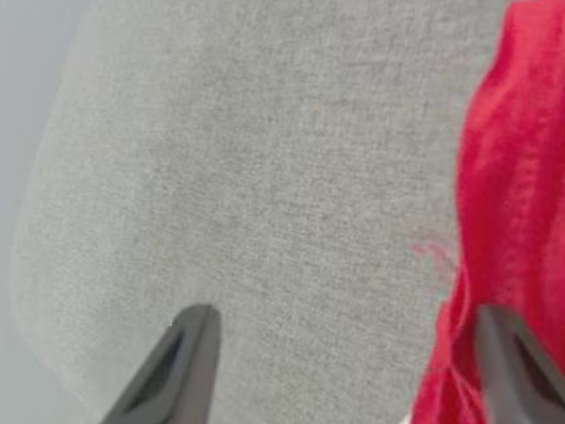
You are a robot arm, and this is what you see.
[INFO] estimated depth of the point at 171,82: 12.3 inches
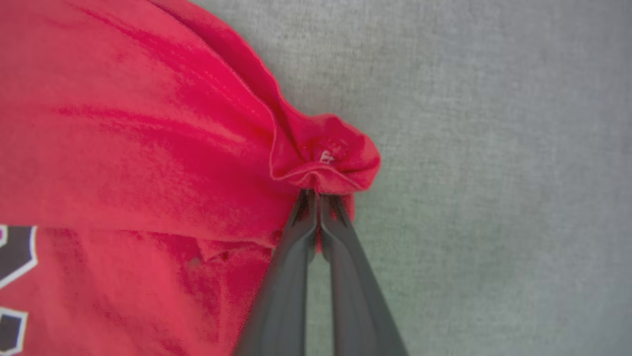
[INFO] estimated depth of the point at 441,309: 4.4 inches
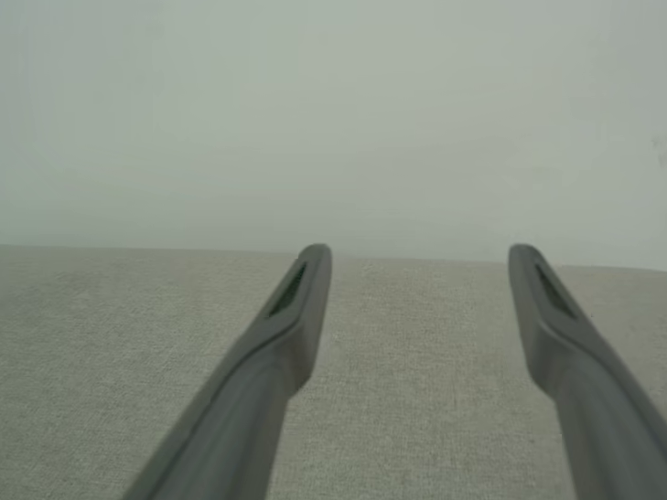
[INFO] estimated depth of the point at 366,152: 25.2 inches
